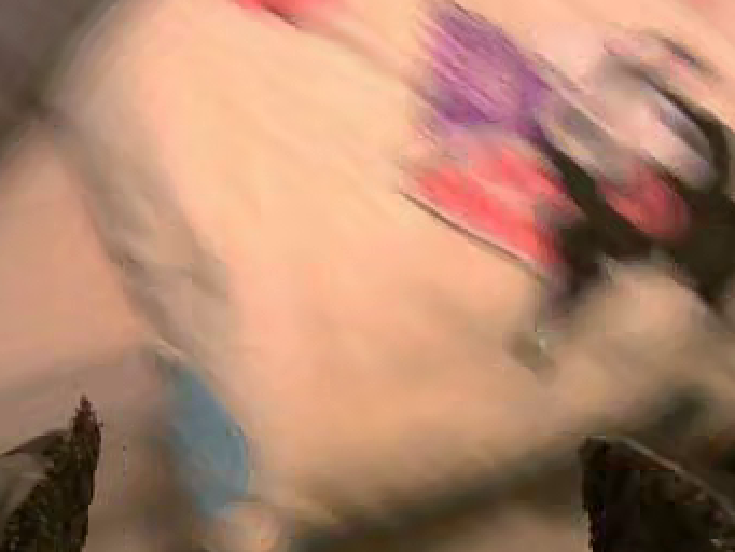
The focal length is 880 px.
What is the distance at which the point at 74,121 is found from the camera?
529mm

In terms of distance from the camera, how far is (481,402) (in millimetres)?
539

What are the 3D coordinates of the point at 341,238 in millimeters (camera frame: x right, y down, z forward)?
(-15, -20, 492)

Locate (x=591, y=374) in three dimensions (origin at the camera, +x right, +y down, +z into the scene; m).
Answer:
(0.148, 0.066, 0.601)

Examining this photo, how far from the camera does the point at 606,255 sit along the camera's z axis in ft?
1.864

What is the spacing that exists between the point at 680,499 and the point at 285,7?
0.542 metres

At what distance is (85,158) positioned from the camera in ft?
1.744

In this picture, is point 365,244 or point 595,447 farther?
point 365,244

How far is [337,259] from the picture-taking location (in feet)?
1.596

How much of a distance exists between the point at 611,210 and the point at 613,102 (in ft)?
0.252

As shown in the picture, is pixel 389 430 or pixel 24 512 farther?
pixel 389 430

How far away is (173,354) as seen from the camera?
0.487m

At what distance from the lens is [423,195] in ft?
1.694

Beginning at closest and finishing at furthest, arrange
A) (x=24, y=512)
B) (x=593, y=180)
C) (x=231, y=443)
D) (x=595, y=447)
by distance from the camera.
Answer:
(x=24, y=512) → (x=595, y=447) → (x=231, y=443) → (x=593, y=180)

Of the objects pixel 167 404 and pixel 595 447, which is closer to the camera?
pixel 595 447

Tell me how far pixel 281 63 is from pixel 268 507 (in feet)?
0.890

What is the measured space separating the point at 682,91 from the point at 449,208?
0.682ft

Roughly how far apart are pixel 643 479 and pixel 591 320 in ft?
1.592

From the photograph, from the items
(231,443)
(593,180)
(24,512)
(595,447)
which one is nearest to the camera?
(24,512)

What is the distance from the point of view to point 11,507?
80 millimetres

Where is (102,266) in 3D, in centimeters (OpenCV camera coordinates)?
(-15.1, -0.6, 48.9)

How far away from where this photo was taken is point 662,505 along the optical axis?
96 mm

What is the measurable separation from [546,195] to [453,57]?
11.4 centimetres
